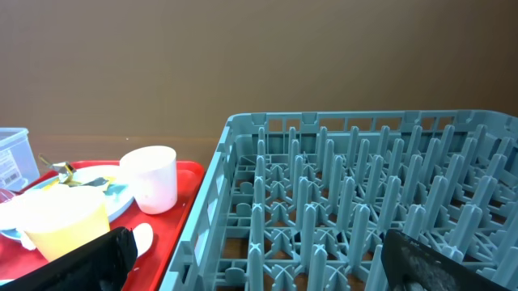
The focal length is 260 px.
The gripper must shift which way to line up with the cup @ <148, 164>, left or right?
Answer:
left
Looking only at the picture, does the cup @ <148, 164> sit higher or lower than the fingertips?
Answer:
higher
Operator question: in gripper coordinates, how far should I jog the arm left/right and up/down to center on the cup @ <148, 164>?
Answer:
15.5 centimeters to the left, 10.8 centimeters down
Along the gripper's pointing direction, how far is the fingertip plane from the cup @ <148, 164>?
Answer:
about 25.2 centimeters
